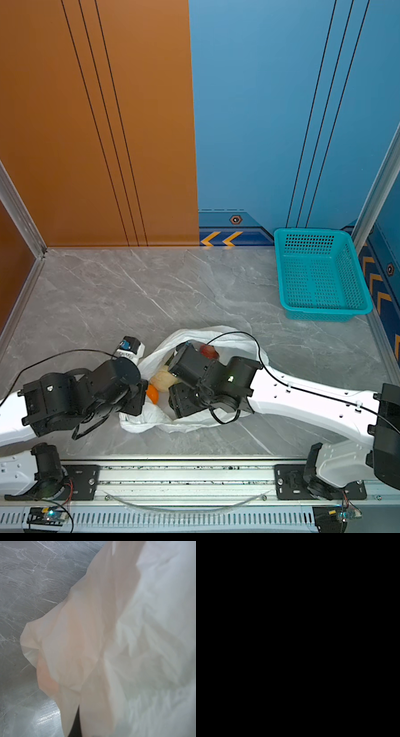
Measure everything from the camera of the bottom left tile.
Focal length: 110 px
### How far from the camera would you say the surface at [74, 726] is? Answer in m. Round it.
The surface at [74, 726] sits about 0.06m away.

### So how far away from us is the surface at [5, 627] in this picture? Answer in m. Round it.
I'd estimate 0.20m.

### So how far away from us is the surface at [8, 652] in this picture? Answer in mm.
Roughly 200mm.

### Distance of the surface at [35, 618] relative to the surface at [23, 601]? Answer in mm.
Around 43mm, point to point.

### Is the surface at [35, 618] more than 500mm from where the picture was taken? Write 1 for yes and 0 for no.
0

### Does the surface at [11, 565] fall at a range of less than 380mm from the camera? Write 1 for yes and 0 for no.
1

